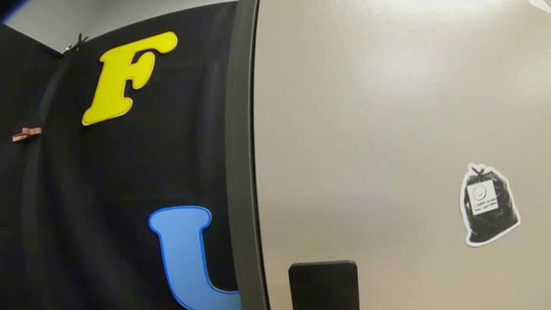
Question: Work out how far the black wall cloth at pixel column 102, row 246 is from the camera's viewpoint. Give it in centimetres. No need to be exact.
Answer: 62 cm.

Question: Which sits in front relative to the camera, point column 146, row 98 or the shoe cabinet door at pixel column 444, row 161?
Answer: The shoe cabinet door at pixel column 444, row 161.

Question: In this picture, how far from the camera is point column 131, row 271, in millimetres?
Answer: 602 mm.

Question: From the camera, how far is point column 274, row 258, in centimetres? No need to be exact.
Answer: 14 cm.

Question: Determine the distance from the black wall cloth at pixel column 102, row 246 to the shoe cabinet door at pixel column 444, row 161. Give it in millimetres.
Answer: 786 mm.

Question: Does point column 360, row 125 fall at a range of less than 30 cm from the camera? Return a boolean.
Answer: True

